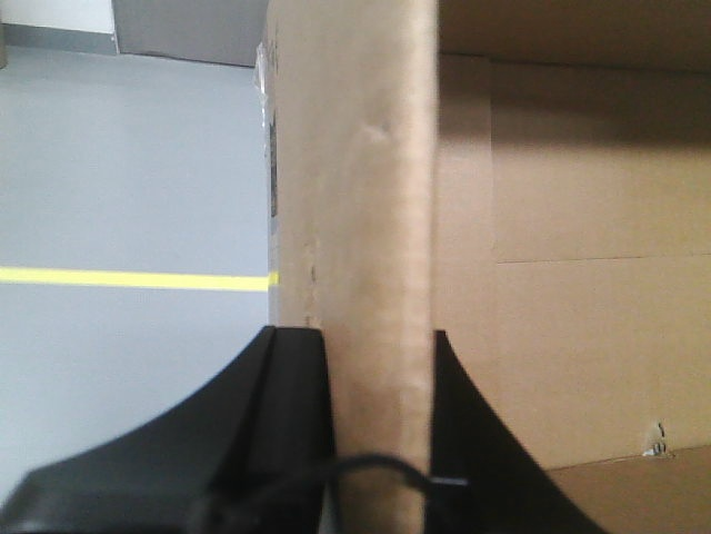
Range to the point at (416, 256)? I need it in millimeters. 80 mm, roughly.
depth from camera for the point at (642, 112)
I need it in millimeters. It's roughly 366 mm from the lens.
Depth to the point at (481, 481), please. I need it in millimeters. 68 mm, roughly.
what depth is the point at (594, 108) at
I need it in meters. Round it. 0.35 m or so.
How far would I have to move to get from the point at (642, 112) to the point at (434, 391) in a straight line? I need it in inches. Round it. It's about 14 in.
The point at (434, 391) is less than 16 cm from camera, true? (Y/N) Y
